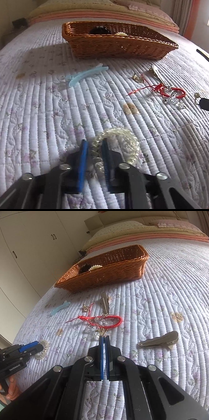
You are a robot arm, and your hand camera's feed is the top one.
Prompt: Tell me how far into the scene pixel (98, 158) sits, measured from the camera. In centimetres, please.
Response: 11.1

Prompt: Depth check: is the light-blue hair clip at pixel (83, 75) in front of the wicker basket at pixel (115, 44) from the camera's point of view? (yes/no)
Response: Yes

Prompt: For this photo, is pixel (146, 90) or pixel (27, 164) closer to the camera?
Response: pixel (27, 164)

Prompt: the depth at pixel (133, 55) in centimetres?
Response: 27.2

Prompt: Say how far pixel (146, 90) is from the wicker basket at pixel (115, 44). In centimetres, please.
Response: 11.0

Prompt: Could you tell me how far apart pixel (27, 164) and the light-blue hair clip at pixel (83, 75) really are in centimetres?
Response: 15.2

